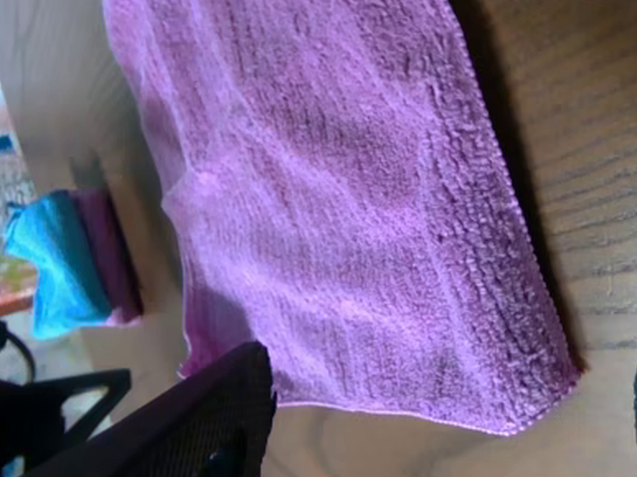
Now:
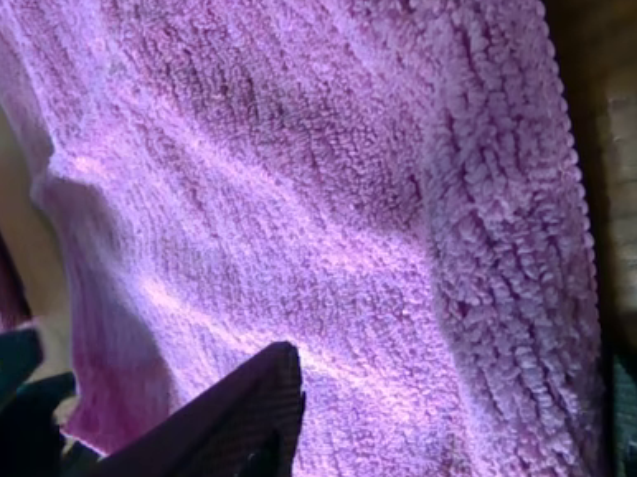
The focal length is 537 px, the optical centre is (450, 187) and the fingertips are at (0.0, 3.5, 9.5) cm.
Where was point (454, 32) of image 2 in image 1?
[427, 88]
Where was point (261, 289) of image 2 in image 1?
[324, 259]
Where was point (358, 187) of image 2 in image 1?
[386, 181]
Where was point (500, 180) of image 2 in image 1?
[454, 165]
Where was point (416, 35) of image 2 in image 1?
[411, 89]
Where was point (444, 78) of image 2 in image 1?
[425, 112]
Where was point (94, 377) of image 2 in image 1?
[201, 343]
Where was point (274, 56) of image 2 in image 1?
[339, 101]
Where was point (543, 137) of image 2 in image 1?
[477, 141]
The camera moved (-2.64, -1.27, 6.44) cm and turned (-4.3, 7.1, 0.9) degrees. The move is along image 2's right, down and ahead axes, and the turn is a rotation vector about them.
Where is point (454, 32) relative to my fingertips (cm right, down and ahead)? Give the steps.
Match in image 1: (427, 88)
Lens distortion: small
Corrected for the turn = (427, 88) rotated by (4.3, -7.1, -0.9) degrees = (357, 45)
Parallax in x = 357 - 454 = -97 px
Pixels from centre = 357 - 450 = -93 px
Depth = (focal length * move right - pixels from centre * move ahead) / parallax = (537 * (-2.64) - (-93) * 6.44) / (-97) = (-1417.68 - (-598.92)) / (-97) = -818.76 / (-97) = 8.4 cm
Right of the camera = (x - centre x) * depth / focal length = (454 - 450) * 8.4 / 537 = 0.1 cm
Down from the camera = (y - centre y) * depth / focal length = (32 - 187) * 8.4 / 537 = -2.4 cm
Offset = (right, down, depth) - fingertips = (0.1, -2.4, 8.4) - (0.0, 3.5, 9.5) = (0.1, -5.9, -1.1) cm
Between the fingers? no
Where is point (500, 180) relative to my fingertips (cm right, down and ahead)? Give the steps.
Match in image 1: (454, 165)
Lens distortion: small
Corrected for the turn = (454, 165) rotated by (4.3, -7.1, -0.9) degrees = (386, 125)
Parallax in x = 386 - 500 = -114 px
Pixels from centre = 386 - 450 = -64 px
Depth = (focal length * move right - pixels from centre * move ahead) / parallax = (537 * (-2.64) - (-64) * 6.44) / (-114) = (-1417.68 - (-412.16)) / (-114) = -1005.52 / (-114) = 8.8 cm
Right of the camera = (x - centre x) * depth / focal length = (500 - 450) * 8.8 / 537 = 0.8 cm
Down from the camera = (y - centre y) * depth / focal length = (180 - 187) * 8.8 / 537 = -0.1 cm
Offset = (right, down, depth) - fingertips = (0.8, -0.1, 8.8) - (0.0, 3.5, 9.5) = (0.8, -3.6, -0.7) cm
Between the fingers? no
